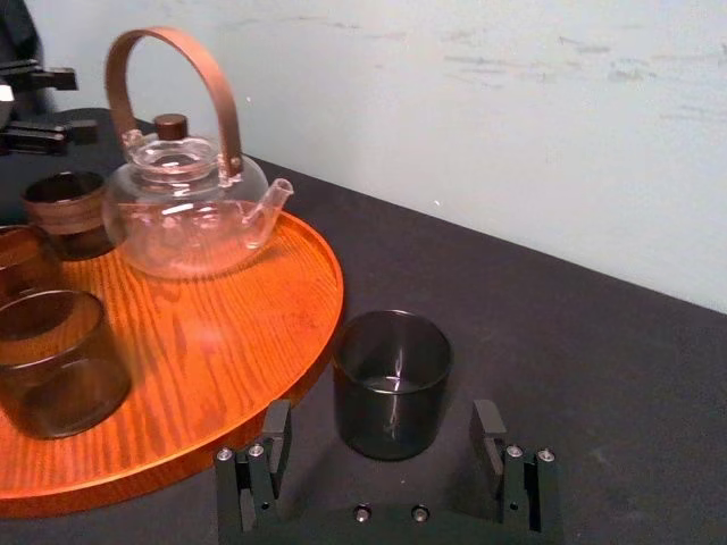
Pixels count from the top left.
Need to know if the surface at (97, 348) is further from the camera than the surface at (101, 229). (Y/N) -> N
please estimate depth for the surface at (596, 300)
No need to be exact. Use a full sentence. -> Measured from the camera, the surface at (596, 300) is 384 mm away.
Tell which is farther away: the surface at (475, 137) or the surface at (691, 410). Use a full sentence. -> Looking at the surface at (475, 137) and the surface at (691, 410), the one further back is the surface at (475, 137).
How much more distant than the surface at (142, 463) is the surface at (373, 175)? No need to be exact. Use a full sentence. -> Behind the surface at (142, 463), at a greater camera distance, sits the surface at (373, 175), by 294 mm.
How much is the distance from the surface at (142, 463) to the surface at (101, 229)? No need to be exact. Use a full sentence. -> A straight line from the surface at (142, 463) to the surface at (101, 229) would be 241 mm long.
